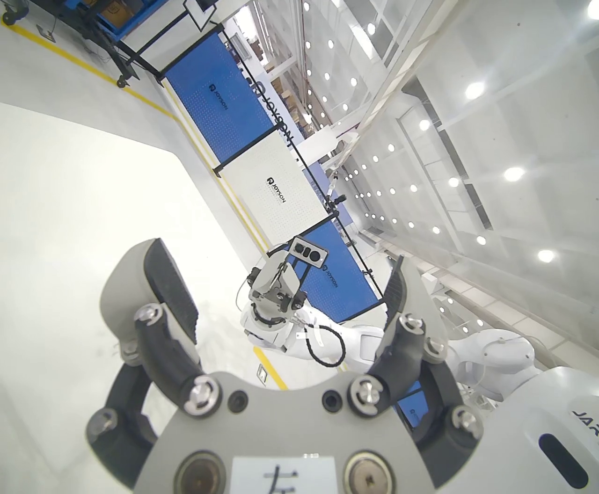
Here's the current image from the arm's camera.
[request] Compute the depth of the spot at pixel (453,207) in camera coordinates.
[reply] 5.22 metres
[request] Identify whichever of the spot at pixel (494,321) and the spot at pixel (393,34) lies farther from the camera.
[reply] the spot at pixel (494,321)
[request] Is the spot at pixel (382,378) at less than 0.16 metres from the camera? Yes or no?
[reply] yes
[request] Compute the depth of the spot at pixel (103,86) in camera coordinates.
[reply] 1.66 metres
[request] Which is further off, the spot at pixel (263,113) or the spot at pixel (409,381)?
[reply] the spot at pixel (263,113)
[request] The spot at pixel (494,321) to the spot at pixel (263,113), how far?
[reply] 6.16 metres
